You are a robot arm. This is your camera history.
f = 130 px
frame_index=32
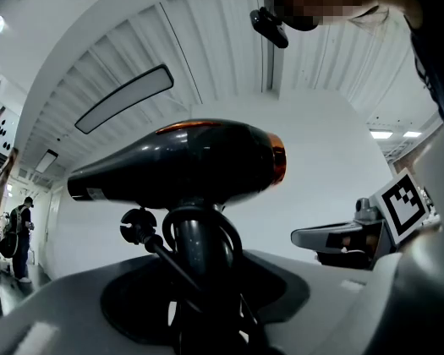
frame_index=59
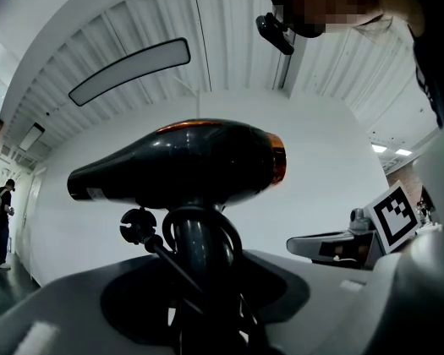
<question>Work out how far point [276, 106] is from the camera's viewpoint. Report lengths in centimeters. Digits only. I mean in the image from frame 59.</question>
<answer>118.8</answer>
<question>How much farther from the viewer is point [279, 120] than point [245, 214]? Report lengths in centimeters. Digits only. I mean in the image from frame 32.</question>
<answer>29.0</answer>
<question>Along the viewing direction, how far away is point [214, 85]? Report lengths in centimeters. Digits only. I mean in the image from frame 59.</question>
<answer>126.0</answer>
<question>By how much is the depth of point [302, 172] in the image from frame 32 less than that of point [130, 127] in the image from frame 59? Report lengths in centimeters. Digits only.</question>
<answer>24.9</answer>
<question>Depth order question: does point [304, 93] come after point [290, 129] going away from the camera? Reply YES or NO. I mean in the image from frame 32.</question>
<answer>YES</answer>
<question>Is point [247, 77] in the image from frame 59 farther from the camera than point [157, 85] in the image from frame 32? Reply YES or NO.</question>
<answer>YES</answer>
